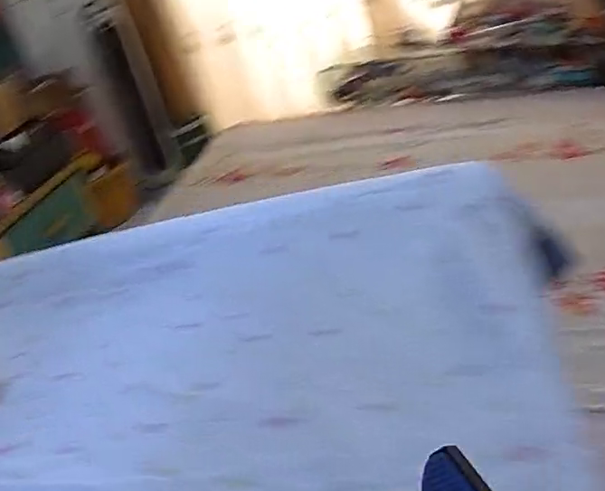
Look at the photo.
[INFO] depth offset the surface at (385, 149) relative to the surface at (79, 462): 164 cm
[INFO] estimated 3D distance, the surface at (79, 462) to the surface at (89, 164): 216 cm
[INFO] relative depth the surface at (89, 164) wrt the surface at (416, 490): 201 cm
[INFO] sensor-to-surface at (49, 384) distance: 32 cm
[INFO] the surface at (185, 148) depth (from camera): 262 cm
[INFO] the surface at (339, 91) range from camera: 248 cm
